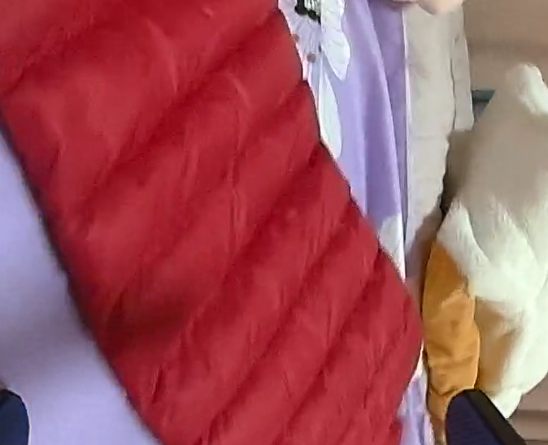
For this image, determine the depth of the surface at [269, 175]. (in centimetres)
About 21.3 cm
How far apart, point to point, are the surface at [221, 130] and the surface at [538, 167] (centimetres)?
About 35.8 cm
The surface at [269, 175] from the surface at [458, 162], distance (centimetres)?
About 35.0 cm
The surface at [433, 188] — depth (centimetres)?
About 46.2 cm
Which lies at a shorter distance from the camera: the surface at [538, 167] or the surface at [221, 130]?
The surface at [221, 130]
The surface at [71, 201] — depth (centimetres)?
About 13.4 cm
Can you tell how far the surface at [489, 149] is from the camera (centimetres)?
About 47.0 cm
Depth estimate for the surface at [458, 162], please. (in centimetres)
About 49.9 cm
